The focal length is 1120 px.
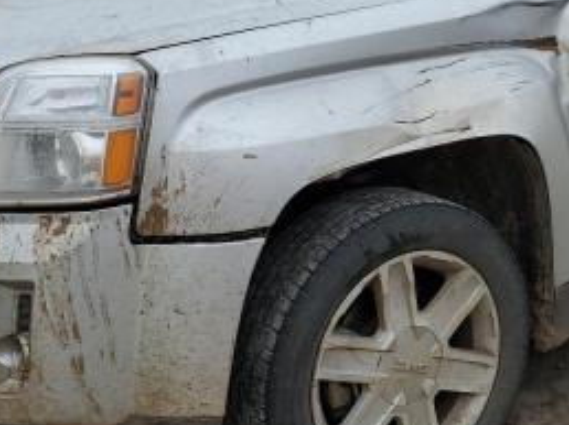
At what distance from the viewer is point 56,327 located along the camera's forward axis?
7.55 ft

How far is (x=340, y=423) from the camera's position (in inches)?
102

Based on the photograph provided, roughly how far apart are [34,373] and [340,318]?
0.65 m

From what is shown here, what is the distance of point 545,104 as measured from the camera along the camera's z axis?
8.94 ft

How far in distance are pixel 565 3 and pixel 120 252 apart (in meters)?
1.30

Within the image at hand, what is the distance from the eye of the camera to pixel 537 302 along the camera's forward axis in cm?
295

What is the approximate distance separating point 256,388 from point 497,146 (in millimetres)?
867

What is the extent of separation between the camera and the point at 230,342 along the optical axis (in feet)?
7.76

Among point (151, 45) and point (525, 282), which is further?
point (525, 282)

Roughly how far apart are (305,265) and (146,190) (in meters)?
0.38

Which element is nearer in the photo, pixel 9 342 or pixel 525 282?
pixel 9 342

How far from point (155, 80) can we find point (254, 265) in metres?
0.43

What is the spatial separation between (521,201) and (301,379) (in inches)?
32.4

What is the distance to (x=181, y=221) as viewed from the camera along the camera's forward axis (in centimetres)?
230

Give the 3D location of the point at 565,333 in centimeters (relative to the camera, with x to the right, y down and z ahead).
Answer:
(76, 33, 298)

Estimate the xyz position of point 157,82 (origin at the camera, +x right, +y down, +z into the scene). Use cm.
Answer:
(-25, -26, 228)

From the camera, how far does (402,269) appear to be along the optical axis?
8.40 ft

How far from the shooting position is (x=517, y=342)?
2.81 meters

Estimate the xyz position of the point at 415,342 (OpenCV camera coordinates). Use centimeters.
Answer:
(31, 30, 263)

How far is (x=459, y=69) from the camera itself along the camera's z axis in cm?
262

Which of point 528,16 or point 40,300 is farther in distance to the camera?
point 528,16
